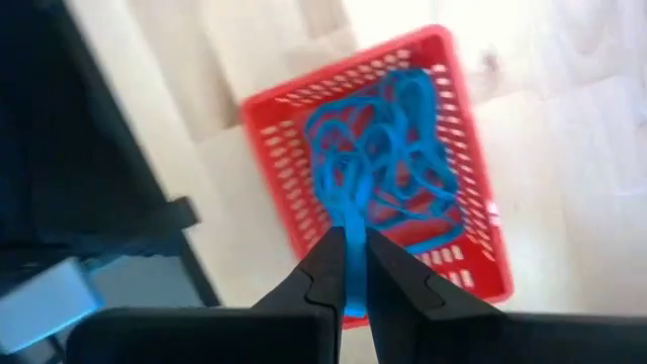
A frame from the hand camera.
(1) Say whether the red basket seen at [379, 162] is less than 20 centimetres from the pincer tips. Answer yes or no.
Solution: yes
